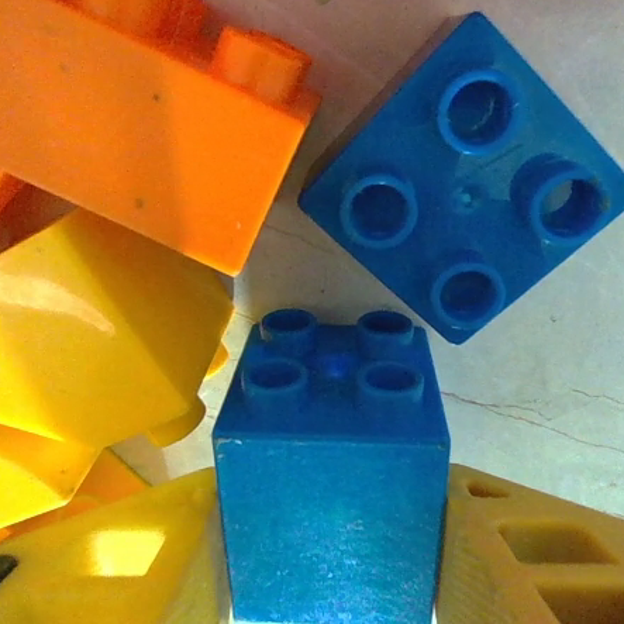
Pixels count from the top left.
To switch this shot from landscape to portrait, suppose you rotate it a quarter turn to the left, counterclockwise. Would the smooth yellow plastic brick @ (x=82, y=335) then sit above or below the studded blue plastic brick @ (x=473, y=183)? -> Below
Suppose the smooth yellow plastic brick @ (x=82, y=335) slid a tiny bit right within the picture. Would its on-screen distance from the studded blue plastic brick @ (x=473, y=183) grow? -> No
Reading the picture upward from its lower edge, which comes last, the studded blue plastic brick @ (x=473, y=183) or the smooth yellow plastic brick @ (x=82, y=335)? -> The studded blue plastic brick
